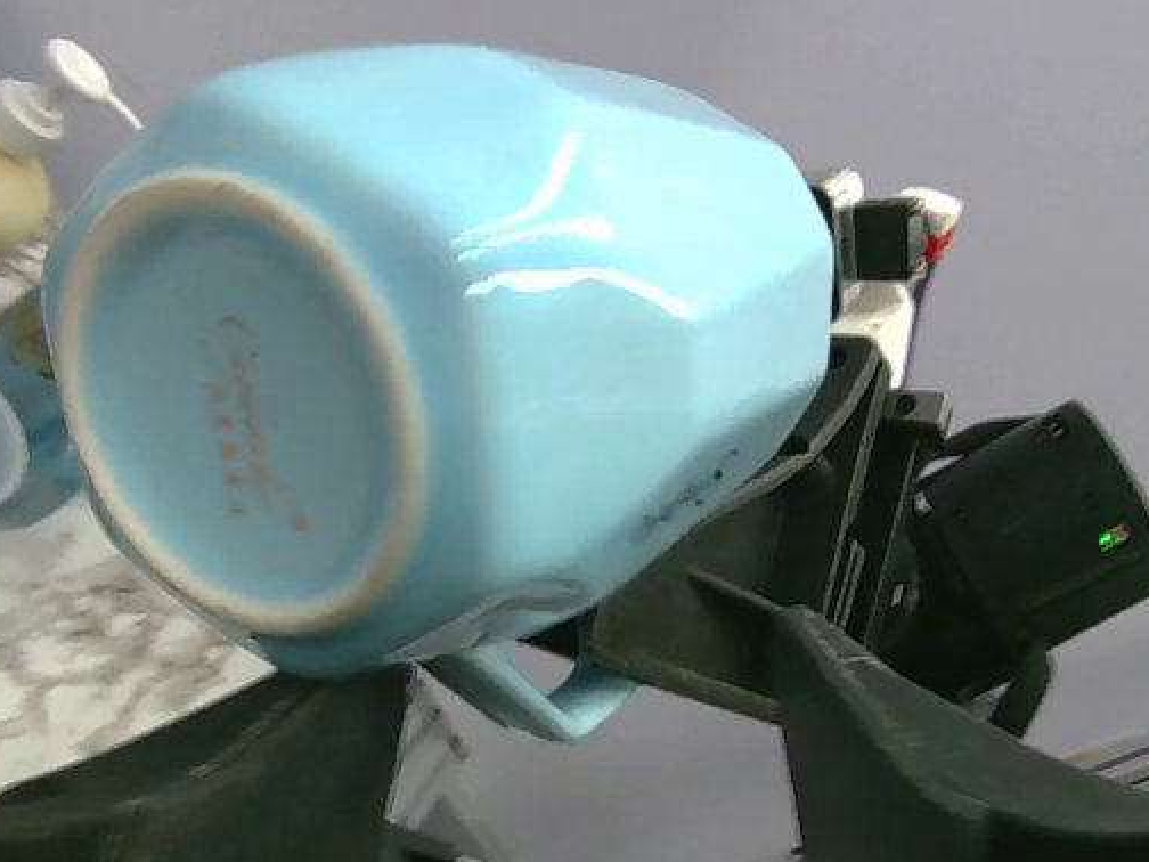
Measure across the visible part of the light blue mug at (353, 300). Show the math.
Physical span ~ 7.9 cm
Endpoints: (121, 158), (705, 514)
Apparent span = sqrt((705 - 121)**2 + (514 - 158)**2) = 684 px
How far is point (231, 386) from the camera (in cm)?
8.7
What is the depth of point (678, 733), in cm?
72.2
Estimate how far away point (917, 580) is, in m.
0.30
